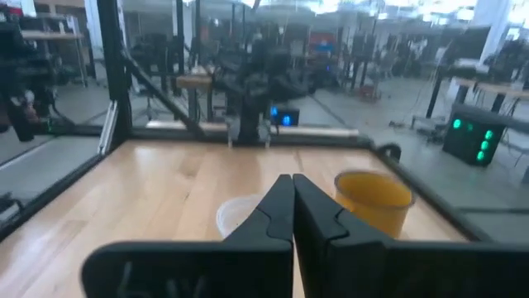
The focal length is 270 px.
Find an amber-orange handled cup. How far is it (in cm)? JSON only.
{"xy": [374, 195], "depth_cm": 43.7}
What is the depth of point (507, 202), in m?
2.41
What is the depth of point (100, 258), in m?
0.03
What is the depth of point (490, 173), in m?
3.00
